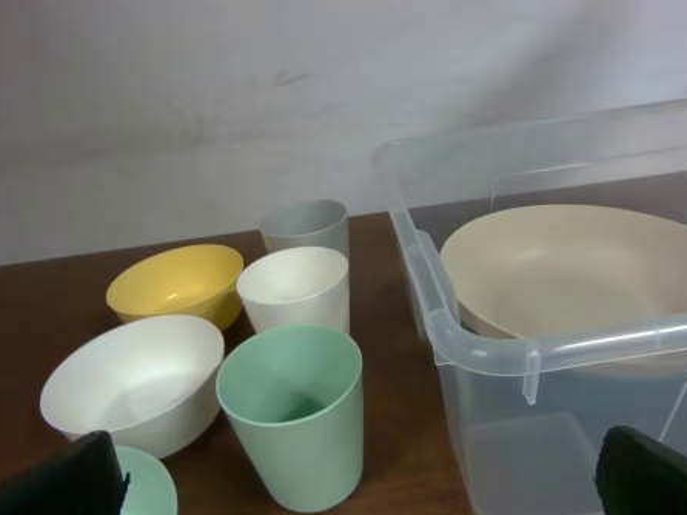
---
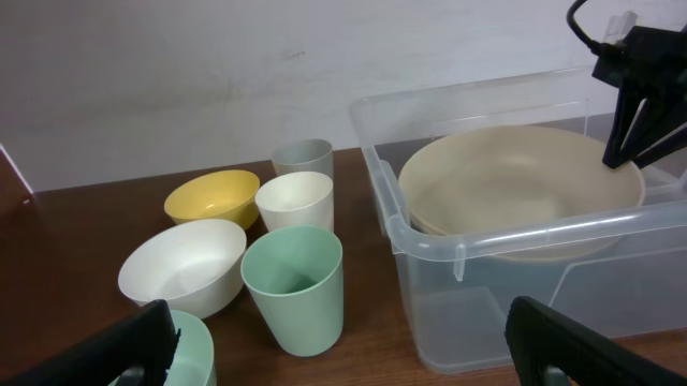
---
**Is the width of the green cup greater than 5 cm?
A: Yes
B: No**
A

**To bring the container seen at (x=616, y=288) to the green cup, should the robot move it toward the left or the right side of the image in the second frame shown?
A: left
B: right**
A

